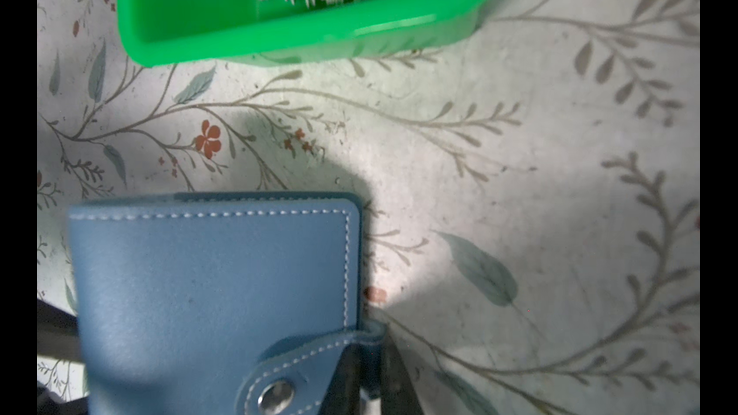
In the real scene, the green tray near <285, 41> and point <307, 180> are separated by 55 mm, point to point.
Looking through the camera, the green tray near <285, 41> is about 57 mm away.
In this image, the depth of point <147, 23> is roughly 76 mm.
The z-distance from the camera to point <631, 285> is 72 mm.
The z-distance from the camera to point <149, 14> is 77 mm.
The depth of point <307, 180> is 107 mm.
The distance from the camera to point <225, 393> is 89 mm.
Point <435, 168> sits 88 mm from the camera.
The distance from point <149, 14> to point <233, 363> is 93 mm.
